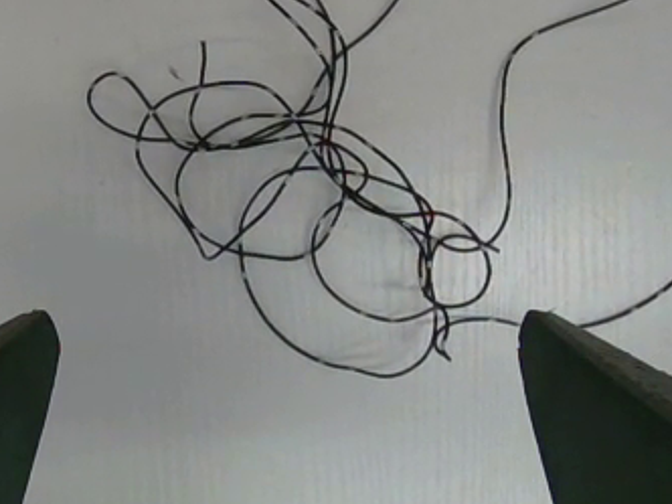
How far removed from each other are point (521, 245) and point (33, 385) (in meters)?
0.22

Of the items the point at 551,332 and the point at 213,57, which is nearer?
the point at 551,332

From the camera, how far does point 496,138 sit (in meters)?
0.31

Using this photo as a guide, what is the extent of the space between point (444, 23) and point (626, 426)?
0.23 m

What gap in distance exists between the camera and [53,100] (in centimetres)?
29.8

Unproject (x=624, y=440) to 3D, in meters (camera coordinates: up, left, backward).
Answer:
(-0.025, -0.037, -0.105)

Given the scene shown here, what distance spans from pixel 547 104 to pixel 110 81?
0.565 ft

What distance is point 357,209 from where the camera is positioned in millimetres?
309

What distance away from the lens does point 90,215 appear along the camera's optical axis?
0.988 feet

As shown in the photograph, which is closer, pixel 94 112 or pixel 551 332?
pixel 551 332

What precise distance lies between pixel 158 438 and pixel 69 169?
0.11 metres

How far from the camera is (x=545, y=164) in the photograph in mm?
314

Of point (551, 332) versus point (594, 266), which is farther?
point (594, 266)

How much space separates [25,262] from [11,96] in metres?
0.07

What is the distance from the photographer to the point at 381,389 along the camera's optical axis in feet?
1.03

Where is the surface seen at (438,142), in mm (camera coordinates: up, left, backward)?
(42, -37, -311)

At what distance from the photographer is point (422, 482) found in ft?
1.03

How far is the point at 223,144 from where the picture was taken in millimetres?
304

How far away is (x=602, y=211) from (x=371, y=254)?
9.4cm

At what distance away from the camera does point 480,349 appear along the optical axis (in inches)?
12.40

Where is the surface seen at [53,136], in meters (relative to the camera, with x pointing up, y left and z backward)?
(0.045, 0.113, -0.299)
